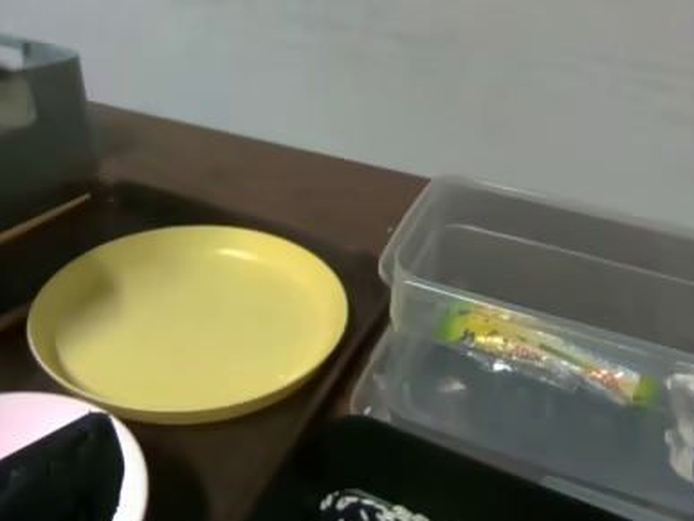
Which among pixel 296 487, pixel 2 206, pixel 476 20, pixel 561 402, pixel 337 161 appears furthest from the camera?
pixel 337 161

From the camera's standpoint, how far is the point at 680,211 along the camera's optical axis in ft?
1.810

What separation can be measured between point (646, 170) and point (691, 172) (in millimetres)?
41

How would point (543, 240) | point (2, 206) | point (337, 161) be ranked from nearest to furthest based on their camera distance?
1. point (543, 240)
2. point (2, 206)
3. point (337, 161)

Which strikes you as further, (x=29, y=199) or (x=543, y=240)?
(x=29, y=199)

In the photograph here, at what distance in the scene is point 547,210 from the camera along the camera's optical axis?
1.165 ft

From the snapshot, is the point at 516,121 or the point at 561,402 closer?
the point at 561,402

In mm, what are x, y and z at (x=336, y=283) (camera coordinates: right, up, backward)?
(-6, -16, -399)

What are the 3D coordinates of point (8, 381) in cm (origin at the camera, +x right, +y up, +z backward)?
(-18.2, -6.5, -33.2)

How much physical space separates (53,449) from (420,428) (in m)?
0.254

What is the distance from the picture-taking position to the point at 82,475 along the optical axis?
9.1 centimetres

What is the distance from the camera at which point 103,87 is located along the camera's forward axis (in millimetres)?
723

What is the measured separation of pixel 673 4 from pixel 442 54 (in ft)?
0.681

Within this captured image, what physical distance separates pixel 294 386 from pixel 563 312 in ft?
0.598

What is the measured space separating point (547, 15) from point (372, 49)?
0.566 ft

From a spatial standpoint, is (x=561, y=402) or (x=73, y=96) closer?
(x=561, y=402)

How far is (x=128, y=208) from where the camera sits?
0.507 metres

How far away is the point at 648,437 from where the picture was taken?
1.018 ft

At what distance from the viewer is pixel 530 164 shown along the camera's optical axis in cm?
58.4

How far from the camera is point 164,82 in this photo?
69.0cm

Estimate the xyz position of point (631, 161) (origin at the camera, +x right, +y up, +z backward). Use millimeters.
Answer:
(278, 97, -546)

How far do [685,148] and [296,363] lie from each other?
0.423 meters

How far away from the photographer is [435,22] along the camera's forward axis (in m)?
0.552
